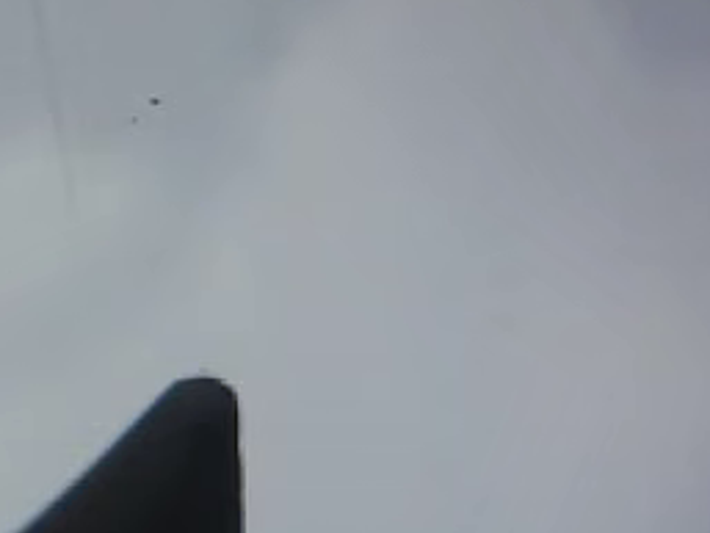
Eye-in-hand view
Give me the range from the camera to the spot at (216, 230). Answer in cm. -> 23.7
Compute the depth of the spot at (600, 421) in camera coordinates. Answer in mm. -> 249
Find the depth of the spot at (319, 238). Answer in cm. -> 23.9
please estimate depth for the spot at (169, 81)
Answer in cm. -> 23.2
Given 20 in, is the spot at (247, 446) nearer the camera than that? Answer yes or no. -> yes
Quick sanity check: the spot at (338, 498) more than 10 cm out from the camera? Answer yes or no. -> yes
